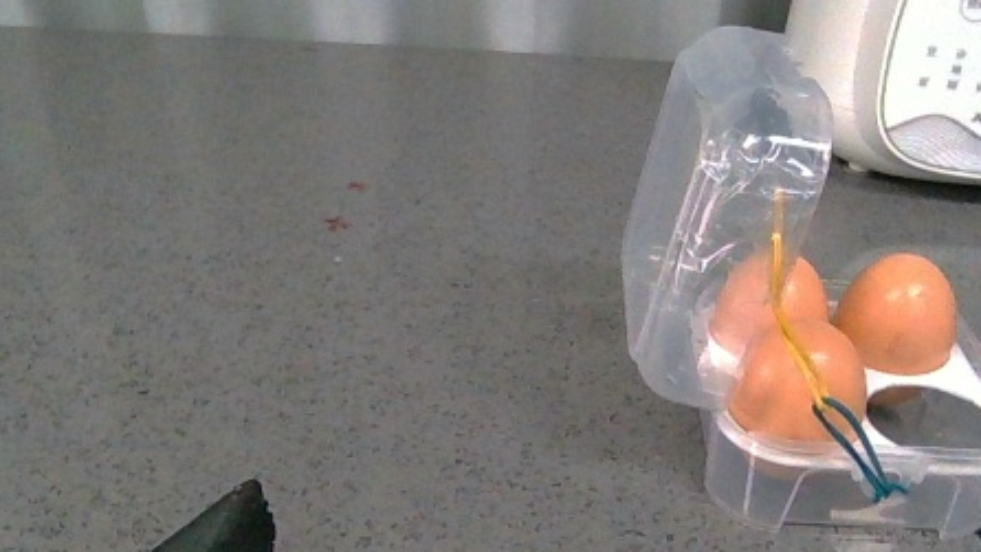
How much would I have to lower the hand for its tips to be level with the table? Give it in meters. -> 0.126 m
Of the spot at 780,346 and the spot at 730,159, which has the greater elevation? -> the spot at 730,159
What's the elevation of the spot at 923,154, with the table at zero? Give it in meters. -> 0.032 m
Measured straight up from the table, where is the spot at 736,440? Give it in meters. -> 0.034 m
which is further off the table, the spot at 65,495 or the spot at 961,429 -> the spot at 961,429
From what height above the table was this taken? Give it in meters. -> 0.198 m
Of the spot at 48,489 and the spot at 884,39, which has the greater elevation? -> the spot at 884,39
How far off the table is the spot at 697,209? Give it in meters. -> 0.109 m
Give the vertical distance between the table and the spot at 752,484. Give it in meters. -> 0.020 m
